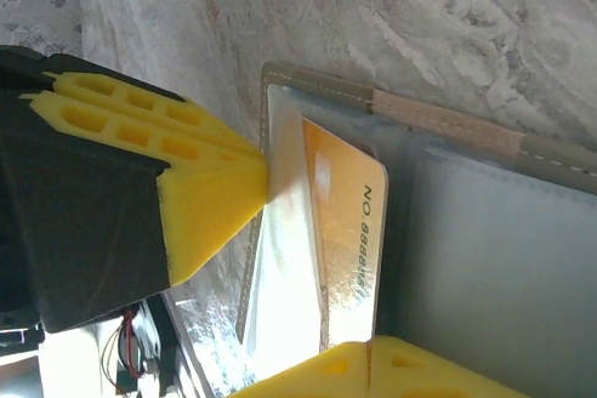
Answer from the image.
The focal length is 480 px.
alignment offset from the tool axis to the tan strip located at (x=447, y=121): right by 1.6cm and up by 4.2cm
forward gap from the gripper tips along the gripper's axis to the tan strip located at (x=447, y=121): 2.3cm
